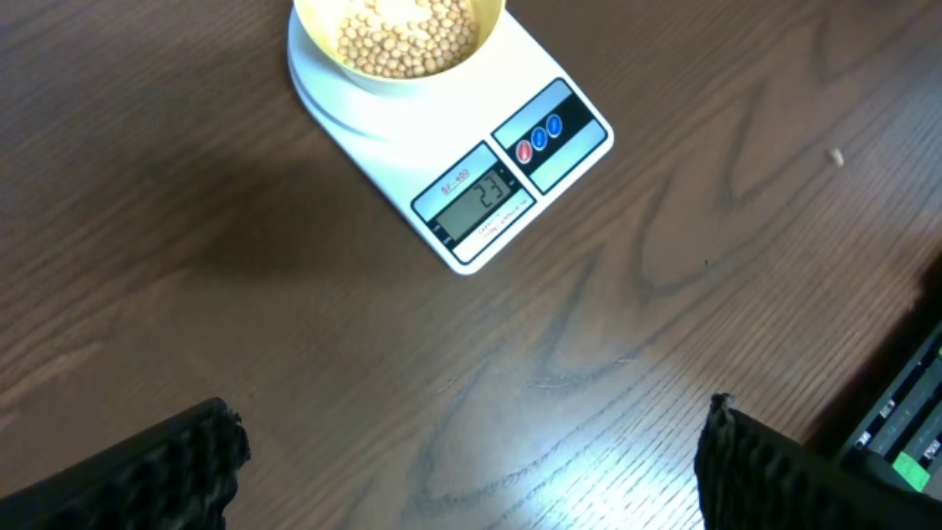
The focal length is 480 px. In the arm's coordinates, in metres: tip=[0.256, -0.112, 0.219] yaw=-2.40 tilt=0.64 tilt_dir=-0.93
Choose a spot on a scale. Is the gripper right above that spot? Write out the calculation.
Scale: pixel (473, 149)
Where the gripper would land: (444, 377)
Offset right in the picture: about 0.015 m
Offset up in the picture: about 0.151 m
Picture right, in the arm's axes = (cos(yaw), sin(yaw)) = (cos(-2.40), sin(-2.40)) = (-0.737, -0.675)
Picture up, in the arm's axes = (-sin(yaw), cos(yaw)) = (0.675, -0.737)
Move = offset right * picture right + offset up * picture up = 0.015 * (-0.737, -0.675) + 0.151 * (0.675, -0.737) = (0.091, -0.121) m
New position = tip + move = (0.256, -0.112) + (0.091, -0.121) = (0.347, -0.233) m
Distance to move = sqrt(0.091^2 + (-0.121)^2) = 0.151 m
Lined up (within 0.02 m)? 0.151 >= 0.02, so no
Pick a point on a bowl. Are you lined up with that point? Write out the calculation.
Bowl: pixel (414, 86)
Where the gripper would land: (444, 377)
Offset right in the picture: about -0.023 m
Offset up in the picture: about 0.163 m
Picture right, in the arm's axes = (cos(yaw), sin(yaw)) = (cos(-2.40), sin(-2.40)) = (-0.737, -0.675)
Picture up, in the arm's axes = (-sin(yaw), cos(yaw)) = (0.675, -0.737)
Move = offset right * picture right + offset up * picture up = -0.023 * (-0.737, -0.675) + 0.163 * (0.675, -0.737) = (0.127, -0.105) m
New position = tip + move = (0.256, -0.112) + (0.127, -0.105) = (0.383, -0.217) m
Distance to move = sqrt(0.127^2 + (-0.105)^2) = 0.165 m
Lined up (within 0.02 m)? 0.165 >= 0.02, so no
